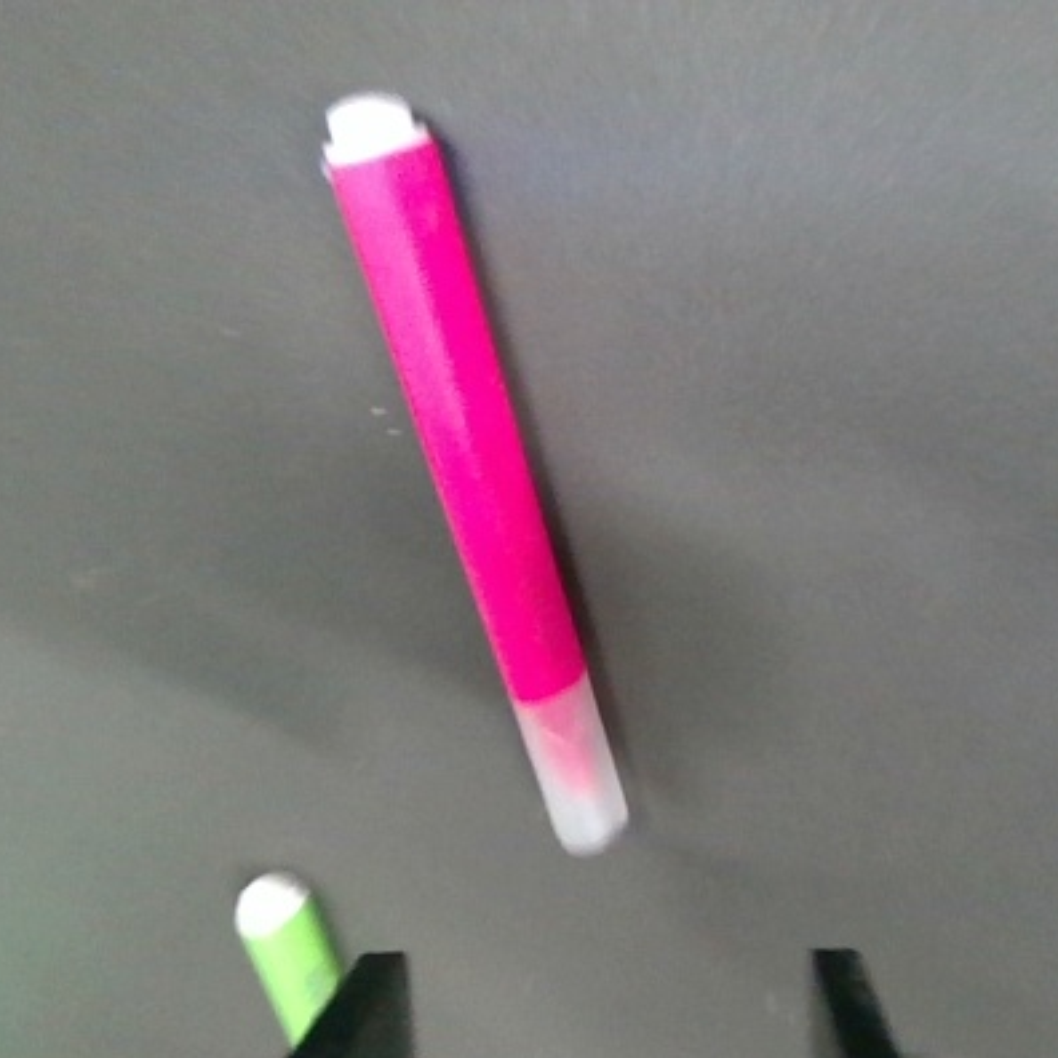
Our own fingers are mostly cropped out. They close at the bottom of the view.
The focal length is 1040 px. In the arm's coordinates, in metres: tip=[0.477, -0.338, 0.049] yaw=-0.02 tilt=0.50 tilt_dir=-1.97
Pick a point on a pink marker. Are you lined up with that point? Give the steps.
Pink marker: at (386, 161)
Where the gripper would land: (679, 812)
Gap right in the image ~ -0.036 m
Gap up in the image ~ 0.123 m
Image right, in the arm's axes = (cos(yaw), sin(yaw)) = (cos(-0.02), sin(-0.02)) = (1.000, -0.020)
Image up, in the arm's axes = (-sin(yaw), cos(yaw)) = (0.020, 1.000)
Move = gap right * image right + gap up * image up = -0.036 * (1.000, -0.020) + 0.123 * (0.020, 1.000) = (-0.034, 0.124) m
New position = tip + move = (0.477, -0.338) + (-0.034, 0.124) = (0.443, -0.214) m
Distance to move = sqrt((-0.034)**2 + 0.124**2) = 0.129 m
Lined up (within 0.02 m)? 0.129 >= 0.02, so no
